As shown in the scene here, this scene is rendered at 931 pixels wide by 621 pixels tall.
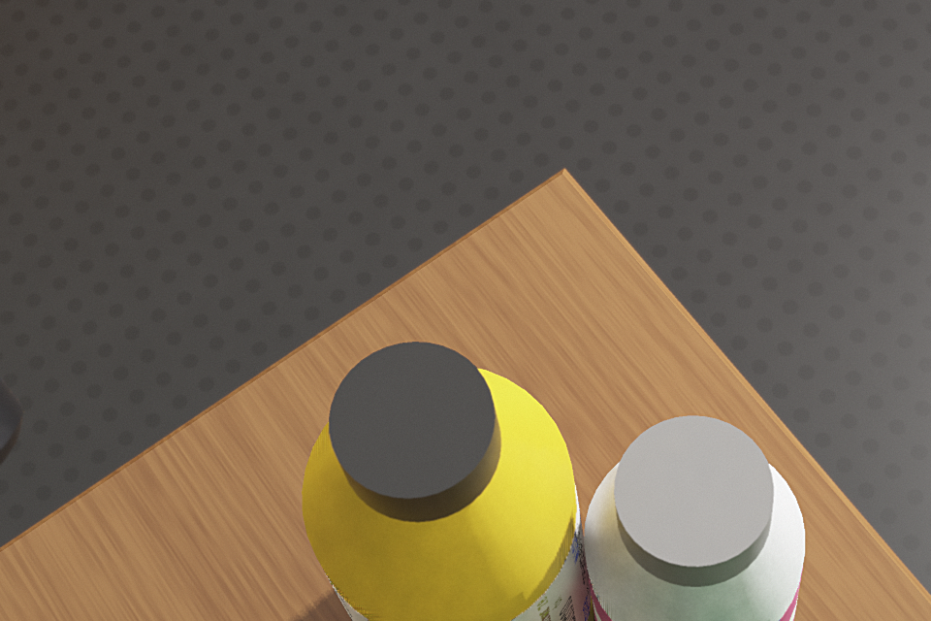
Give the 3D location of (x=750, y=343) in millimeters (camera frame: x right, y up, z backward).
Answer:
(184, -21, -1249)

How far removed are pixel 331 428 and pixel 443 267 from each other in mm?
153

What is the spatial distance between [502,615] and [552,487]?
2.7 centimetres

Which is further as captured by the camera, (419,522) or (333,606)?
(333,606)

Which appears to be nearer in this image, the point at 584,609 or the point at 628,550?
the point at 628,550

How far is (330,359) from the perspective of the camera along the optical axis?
1.596ft

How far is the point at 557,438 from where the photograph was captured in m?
0.378

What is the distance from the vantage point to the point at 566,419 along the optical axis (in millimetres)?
473

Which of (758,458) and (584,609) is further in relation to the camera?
(584,609)

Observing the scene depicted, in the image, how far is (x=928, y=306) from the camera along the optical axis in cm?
124.6

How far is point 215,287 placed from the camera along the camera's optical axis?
1.307 metres

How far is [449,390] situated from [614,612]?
0.226 ft

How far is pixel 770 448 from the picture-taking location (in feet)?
1.522

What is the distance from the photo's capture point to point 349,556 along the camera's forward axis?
36.6cm

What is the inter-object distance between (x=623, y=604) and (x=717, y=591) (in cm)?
2.1

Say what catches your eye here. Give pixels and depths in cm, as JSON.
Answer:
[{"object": "bottle", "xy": [693, 530], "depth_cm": 36.1}]

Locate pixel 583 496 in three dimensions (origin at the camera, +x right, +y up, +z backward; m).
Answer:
(0.028, -0.045, -0.464)

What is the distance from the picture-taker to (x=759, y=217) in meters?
1.286
